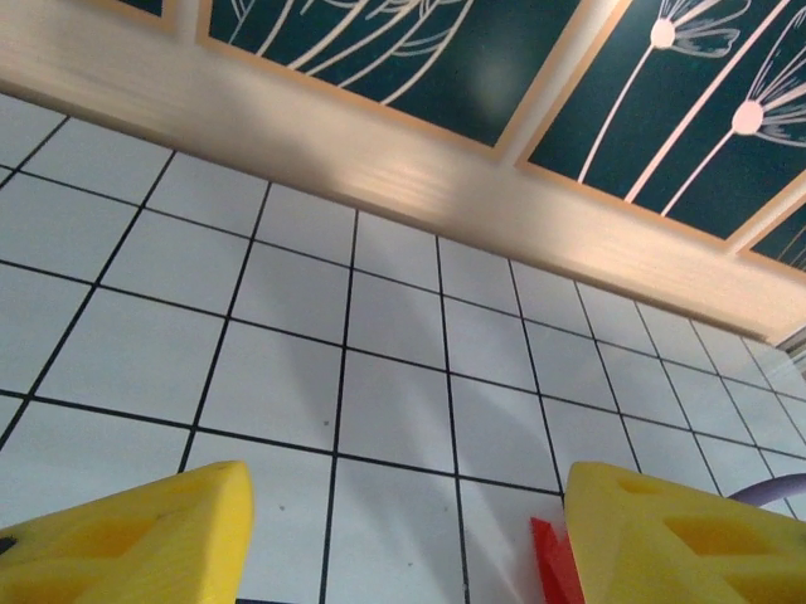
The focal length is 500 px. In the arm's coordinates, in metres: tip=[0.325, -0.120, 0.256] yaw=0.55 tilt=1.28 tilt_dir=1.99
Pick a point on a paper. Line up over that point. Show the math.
Paper: pixel (552, 566)
Spot straight below the gripper: below the image
Gap right in the image ≈ 0.225 m
Gap up in the image ≈ 0.085 m
Image right, in the arm's axes = (cos(yaw), sin(yaw)) = (cos(0.55), sin(0.55)) = (0.853, 0.523)
Image up, in the arm's axes = (-sin(yaw), cos(yaw)) = (-0.523, 0.853)
Move = gap right × image right + gap up × image up = 0.225 × (0.853, 0.523) + 0.085 × (-0.523, 0.853) = (0.147, 0.190) m
Goal = tip + move = (0.325, -0.120) + (0.147, 0.190) = (0.472, 0.070) m
Length of the move = √(0.147² + 0.190²) = 0.240 m
Lined up before the move (within 0.02 m)? 0.240 ≥ 0.02, so no
